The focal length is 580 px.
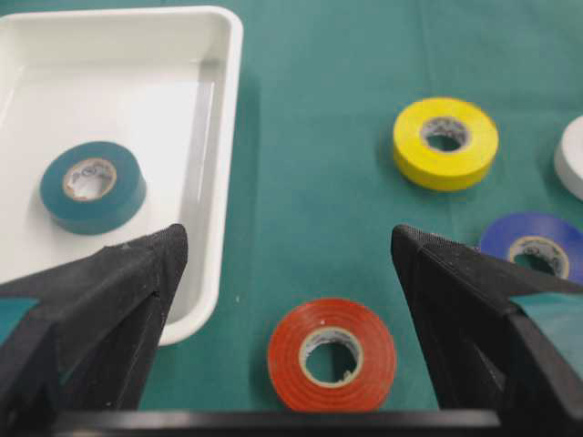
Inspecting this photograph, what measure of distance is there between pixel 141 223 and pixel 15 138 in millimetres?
142

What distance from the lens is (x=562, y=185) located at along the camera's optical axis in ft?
1.36

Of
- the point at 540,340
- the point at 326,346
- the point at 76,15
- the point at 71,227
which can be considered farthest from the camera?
the point at 76,15

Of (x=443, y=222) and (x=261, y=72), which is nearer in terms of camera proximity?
(x=443, y=222)

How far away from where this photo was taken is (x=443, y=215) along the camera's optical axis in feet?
1.34

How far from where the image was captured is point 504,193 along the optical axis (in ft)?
1.36

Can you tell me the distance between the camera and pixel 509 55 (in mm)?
491

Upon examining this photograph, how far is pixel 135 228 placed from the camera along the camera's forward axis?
16.32 inches

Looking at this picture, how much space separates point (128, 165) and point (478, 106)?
276 mm

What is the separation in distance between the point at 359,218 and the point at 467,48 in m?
0.20

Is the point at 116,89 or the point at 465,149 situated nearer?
the point at 465,149

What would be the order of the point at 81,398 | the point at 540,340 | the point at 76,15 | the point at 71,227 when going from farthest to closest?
the point at 76,15 > the point at 71,227 > the point at 81,398 > the point at 540,340

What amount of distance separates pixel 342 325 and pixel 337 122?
0.18 metres

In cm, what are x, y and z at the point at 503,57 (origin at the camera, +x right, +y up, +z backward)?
(18.7, 13.3, -49.0)

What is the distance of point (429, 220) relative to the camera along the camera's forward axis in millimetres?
406

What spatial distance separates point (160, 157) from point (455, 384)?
359 mm

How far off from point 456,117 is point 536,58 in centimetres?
11.7

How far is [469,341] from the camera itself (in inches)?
5.19

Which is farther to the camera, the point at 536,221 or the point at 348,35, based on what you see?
the point at 348,35

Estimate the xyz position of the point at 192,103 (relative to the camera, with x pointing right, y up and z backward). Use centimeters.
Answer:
(-7.5, 9.2, -48.0)

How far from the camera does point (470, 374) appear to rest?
12.7cm

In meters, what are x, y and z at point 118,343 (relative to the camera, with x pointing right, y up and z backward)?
(-0.038, -0.030, -0.134)

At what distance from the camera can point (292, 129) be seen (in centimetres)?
45.8
